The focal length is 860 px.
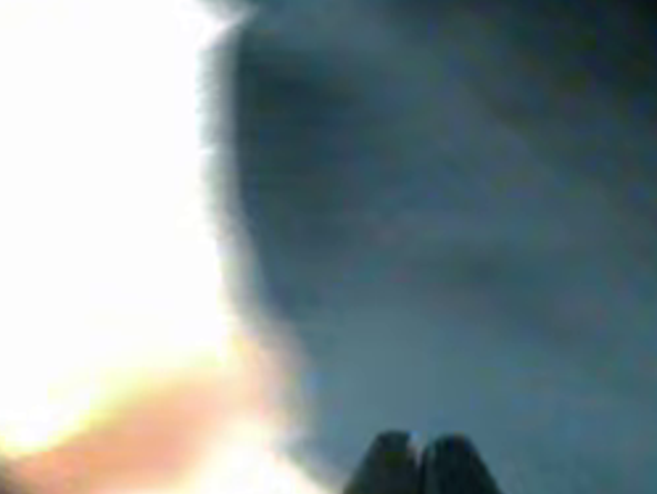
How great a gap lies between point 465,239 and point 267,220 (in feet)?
0.155

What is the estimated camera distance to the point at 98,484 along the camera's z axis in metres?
0.263

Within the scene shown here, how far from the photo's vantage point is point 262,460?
20.6 cm

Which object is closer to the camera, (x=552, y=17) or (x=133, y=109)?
(x=552, y=17)

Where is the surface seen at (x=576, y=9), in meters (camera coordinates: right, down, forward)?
(0.037, -0.035, 0.121)

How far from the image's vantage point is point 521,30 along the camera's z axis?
5.05 inches

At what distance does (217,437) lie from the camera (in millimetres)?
215

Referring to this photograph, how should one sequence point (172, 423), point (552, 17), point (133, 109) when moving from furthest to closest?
1. point (172, 423)
2. point (133, 109)
3. point (552, 17)

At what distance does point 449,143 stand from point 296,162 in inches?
1.41

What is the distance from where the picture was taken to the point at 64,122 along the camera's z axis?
21.6cm

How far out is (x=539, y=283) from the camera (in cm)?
14.0

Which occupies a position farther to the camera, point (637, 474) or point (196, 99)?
point (196, 99)

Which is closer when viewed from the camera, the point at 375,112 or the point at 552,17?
the point at 552,17

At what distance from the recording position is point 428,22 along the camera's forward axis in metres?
0.138

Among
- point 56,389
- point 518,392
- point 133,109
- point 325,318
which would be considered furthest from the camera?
point 56,389

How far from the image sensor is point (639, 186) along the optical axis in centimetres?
12.4

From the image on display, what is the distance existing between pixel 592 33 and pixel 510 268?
0.042 meters

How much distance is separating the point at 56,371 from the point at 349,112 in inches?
5.67

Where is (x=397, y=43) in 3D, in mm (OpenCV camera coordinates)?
(12, -35, 143)

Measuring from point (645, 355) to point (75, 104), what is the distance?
144mm

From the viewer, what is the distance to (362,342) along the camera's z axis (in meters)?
0.170

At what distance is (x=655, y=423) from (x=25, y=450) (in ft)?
0.707

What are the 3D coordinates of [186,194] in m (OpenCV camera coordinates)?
(-0.031, -0.012, 0.193)
